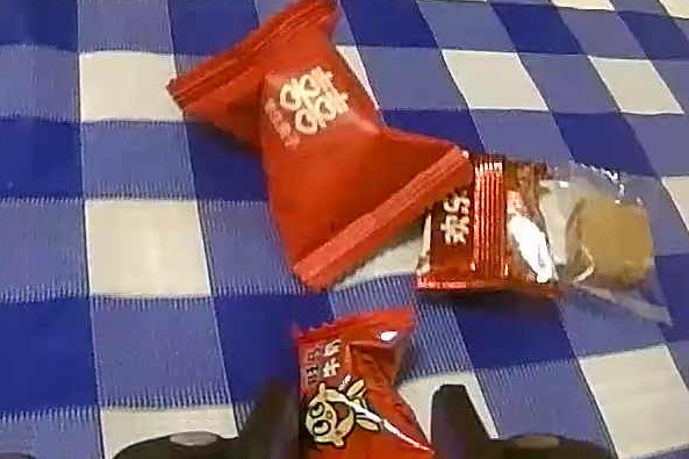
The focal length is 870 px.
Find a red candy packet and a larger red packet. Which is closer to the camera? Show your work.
Red candy packet: at (363, 439), depth ≈ 14.7 cm
Larger red packet: at (349, 183), depth ≈ 19.9 cm
Compare the depths: 14.7 < 19.9
Answer: red candy packet
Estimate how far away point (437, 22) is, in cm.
27.6
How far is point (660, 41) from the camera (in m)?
0.30
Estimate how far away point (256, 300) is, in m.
0.19
